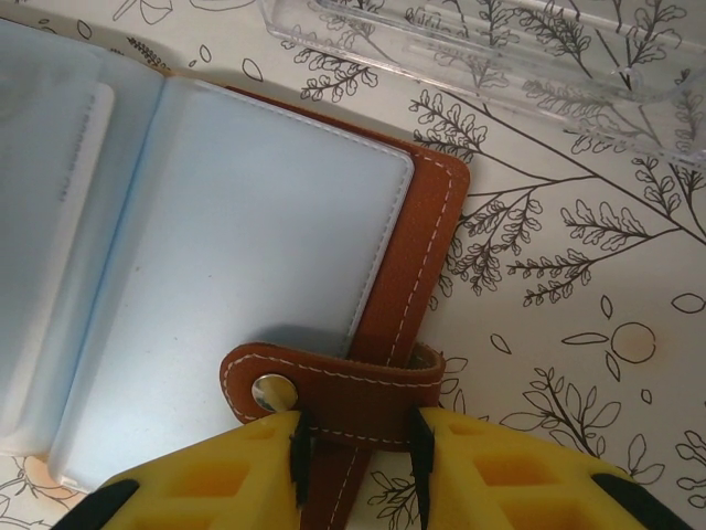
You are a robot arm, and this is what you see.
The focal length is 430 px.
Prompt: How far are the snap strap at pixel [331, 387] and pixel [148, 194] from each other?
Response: Roughly 58 mm in a straight line.

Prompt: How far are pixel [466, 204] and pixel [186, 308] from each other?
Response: Roughly 66 mm in a straight line.

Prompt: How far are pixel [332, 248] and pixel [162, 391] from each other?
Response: Roughly 50 mm in a straight line.

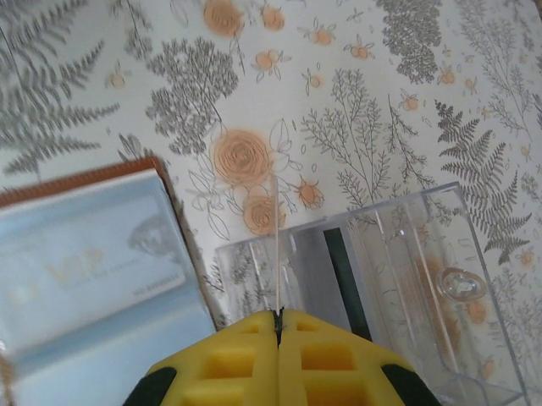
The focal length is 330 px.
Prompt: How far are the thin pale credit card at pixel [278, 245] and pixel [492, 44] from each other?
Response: Roughly 320 mm in a straight line.

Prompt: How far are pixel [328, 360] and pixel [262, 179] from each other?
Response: Roughly 164 mm in a straight line.

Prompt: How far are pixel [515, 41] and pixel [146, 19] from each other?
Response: Roughly 375 mm in a straight line.

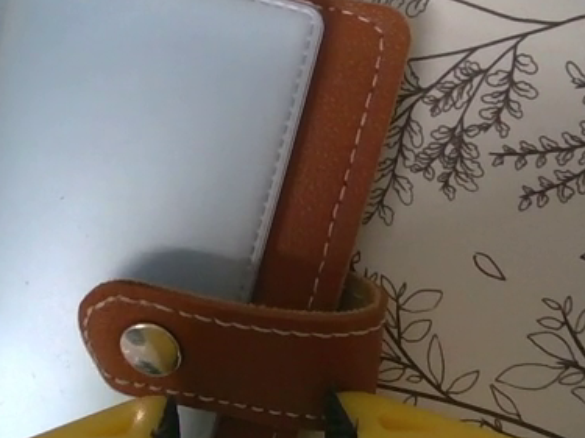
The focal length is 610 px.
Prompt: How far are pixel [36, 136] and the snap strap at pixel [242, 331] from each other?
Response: Roughly 47 mm in a straight line.

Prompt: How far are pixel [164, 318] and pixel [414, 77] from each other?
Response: Roughly 53 mm in a straight line.

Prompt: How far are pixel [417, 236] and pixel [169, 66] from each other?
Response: Roughly 47 mm in a straight line.

